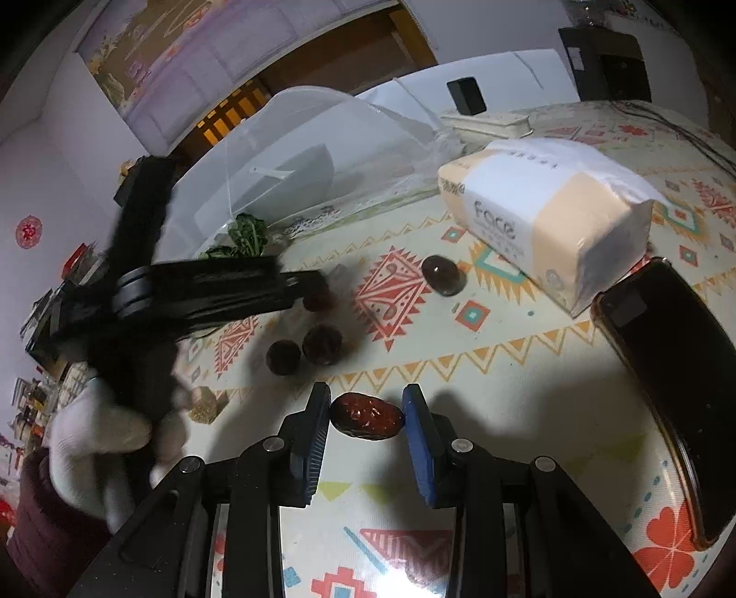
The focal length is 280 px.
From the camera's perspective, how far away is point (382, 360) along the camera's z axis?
177mm

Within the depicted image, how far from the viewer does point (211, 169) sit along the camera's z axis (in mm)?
423

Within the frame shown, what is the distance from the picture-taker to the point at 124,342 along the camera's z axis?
0.282 ft

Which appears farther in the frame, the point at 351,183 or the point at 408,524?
the point at 351,183

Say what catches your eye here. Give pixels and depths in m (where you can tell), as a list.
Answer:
- black phone [667,368]
- red date [367,415]: 0.107 m
- pale chunk [205,405]: 0.207 m

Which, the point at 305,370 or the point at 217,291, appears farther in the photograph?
the point at 305,370

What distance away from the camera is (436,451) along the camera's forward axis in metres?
0.074

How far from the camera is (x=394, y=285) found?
21.6 cm

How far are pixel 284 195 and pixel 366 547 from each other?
36.4cm

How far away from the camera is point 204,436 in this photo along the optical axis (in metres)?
0.211

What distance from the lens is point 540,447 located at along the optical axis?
10.0 centimetres

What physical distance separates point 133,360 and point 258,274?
80 millimetres

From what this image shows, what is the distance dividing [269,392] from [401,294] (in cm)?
12.6

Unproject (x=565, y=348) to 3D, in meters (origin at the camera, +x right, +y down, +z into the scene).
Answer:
(0.107, 0.016, 0.121)

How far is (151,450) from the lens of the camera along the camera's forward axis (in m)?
0.103

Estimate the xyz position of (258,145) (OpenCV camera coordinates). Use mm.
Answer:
(-165, -270, 361)

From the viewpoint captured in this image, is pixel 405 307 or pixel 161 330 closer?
pixel 161 330

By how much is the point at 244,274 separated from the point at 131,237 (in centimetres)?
6.3
